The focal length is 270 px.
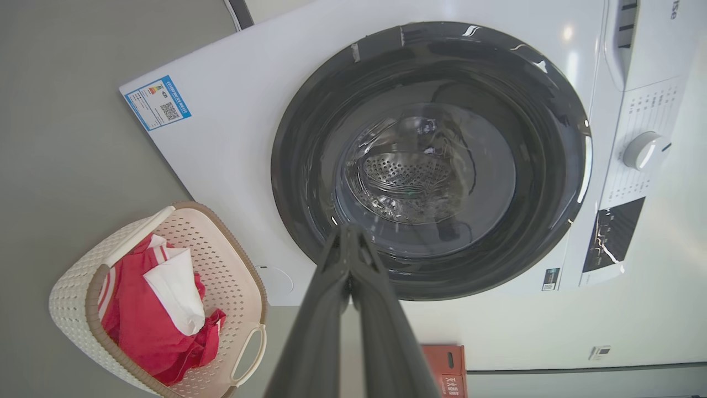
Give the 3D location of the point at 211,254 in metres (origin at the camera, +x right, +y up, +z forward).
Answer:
(-0.275, -0.087, 0.534)

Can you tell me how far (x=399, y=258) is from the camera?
0.631 meters

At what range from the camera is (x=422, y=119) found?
0.452 meters

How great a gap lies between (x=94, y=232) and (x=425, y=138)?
0.561 m

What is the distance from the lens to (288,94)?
0.431 meters

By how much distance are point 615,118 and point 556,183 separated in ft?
0.439

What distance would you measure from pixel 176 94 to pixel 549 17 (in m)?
0.569

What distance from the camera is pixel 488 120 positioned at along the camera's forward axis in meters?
0.422

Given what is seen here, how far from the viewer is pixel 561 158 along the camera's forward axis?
423mm

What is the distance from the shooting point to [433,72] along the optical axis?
39.6 cm

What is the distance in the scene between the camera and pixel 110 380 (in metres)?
0.432

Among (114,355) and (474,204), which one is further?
(474,204)

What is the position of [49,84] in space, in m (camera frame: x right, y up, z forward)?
(-0.453, 0.186, 0.383)

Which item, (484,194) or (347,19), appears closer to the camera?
(347,19)

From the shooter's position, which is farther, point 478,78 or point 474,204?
point 474,204

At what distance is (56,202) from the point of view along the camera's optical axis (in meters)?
0.376

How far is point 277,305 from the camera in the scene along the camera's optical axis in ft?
2.654

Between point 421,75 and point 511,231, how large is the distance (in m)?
0.328

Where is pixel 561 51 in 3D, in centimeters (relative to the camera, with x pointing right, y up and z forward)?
(30.0, 22.7, 37.8)

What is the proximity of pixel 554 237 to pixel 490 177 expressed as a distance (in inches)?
6.38

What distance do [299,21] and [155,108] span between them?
296 millimetres
